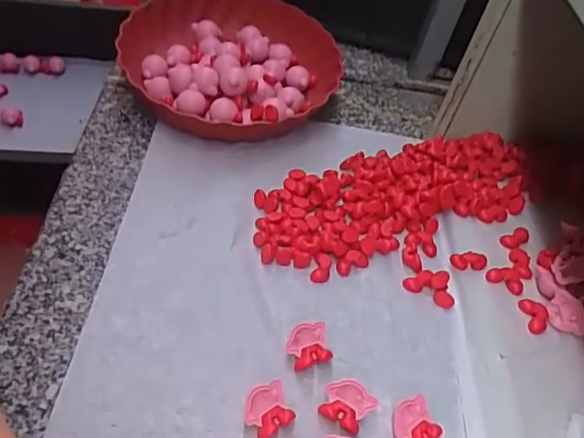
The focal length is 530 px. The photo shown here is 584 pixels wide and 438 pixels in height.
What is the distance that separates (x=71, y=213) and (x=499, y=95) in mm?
444

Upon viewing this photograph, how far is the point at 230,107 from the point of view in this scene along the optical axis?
533 mm

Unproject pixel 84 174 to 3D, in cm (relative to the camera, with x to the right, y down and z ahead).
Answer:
(-20.1, -4.3, 50.7)

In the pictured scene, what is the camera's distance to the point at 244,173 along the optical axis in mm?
541

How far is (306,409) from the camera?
390 millimetres

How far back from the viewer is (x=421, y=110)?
0.661 meters

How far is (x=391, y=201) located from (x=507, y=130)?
0.581 ft

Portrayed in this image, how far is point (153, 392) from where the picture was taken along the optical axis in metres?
0.376

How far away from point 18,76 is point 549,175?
0.883 meters

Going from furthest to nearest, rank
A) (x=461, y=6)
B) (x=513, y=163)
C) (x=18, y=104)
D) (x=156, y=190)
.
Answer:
1. (x=18, y=104)
2. (x=461, y=6)
3. (x=513, y=163)
4. (x=156, y=190)

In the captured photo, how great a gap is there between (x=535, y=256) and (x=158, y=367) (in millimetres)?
351

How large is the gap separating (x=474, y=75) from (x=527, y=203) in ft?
0.460

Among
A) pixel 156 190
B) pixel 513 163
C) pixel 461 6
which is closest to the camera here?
pixel 156 190

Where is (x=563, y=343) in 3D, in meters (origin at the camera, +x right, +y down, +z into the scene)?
(0.222, 0.103, 0.449)

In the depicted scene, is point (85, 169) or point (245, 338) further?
point (85, 169)

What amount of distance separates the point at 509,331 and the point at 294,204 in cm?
21.7

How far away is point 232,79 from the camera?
539 mm

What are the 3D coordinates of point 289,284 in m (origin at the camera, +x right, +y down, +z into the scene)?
(-0.002, 0.058, 0.464)

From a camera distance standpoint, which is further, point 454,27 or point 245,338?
point 454,27

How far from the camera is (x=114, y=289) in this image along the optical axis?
429 millimetres

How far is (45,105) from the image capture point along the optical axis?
2.964 ft

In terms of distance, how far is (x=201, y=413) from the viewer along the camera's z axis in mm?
374

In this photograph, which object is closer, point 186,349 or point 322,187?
point 186,349
